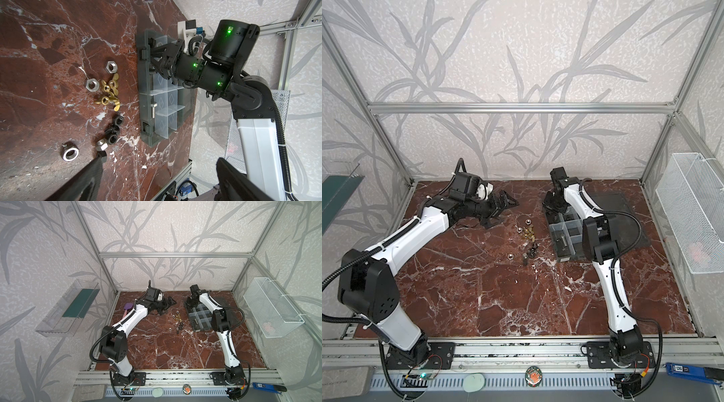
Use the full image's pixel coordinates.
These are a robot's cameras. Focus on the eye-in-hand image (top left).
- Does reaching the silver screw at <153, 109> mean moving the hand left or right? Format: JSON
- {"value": "left"}
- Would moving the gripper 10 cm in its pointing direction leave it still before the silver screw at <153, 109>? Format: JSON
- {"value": true}
